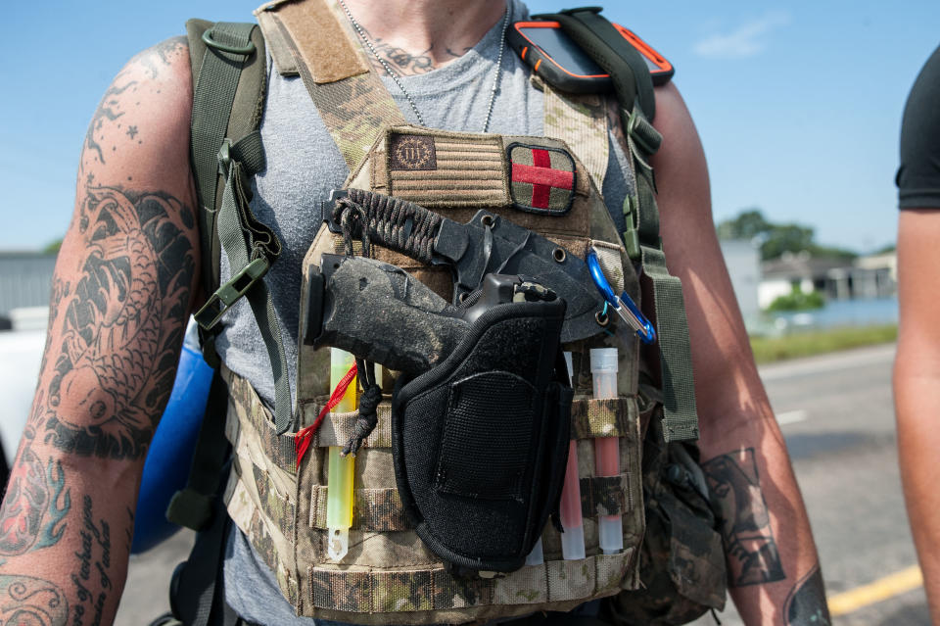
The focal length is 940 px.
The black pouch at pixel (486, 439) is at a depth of 61.1 centimetres.
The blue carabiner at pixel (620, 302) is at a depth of 70.8 centimetres.
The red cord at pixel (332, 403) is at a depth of 65.2 centimetres.
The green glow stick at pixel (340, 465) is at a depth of 65.6 centimetres.
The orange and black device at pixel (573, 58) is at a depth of 80.3 centimetres.
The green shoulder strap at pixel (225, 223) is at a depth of 65.7 centimetres.
